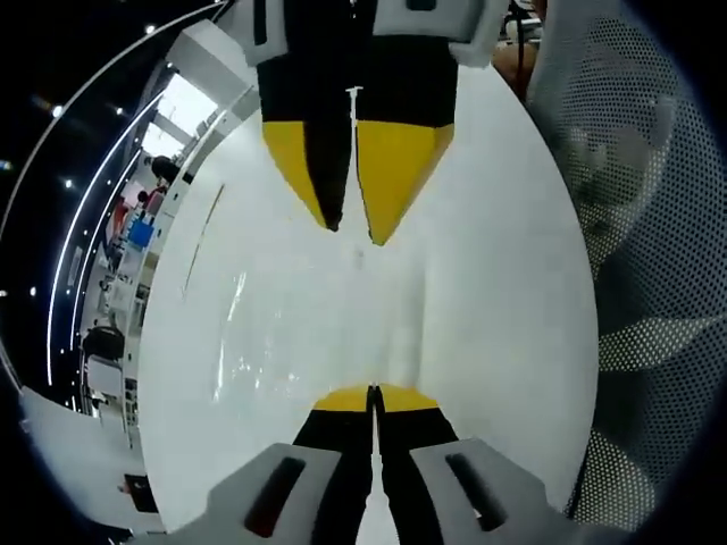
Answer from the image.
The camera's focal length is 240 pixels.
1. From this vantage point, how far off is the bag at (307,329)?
191 mm
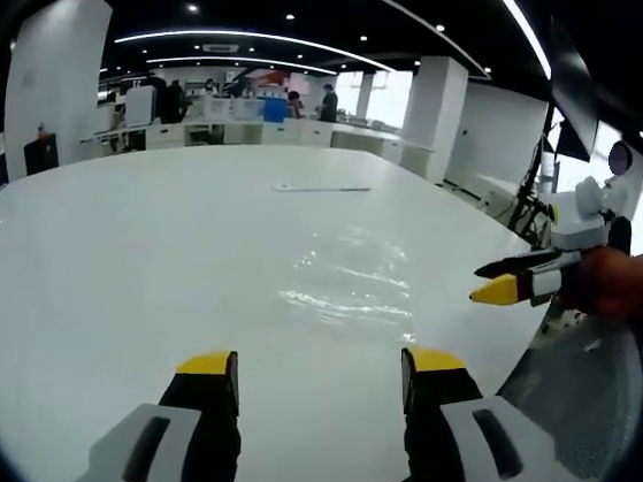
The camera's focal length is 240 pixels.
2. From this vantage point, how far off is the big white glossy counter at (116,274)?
245 mm
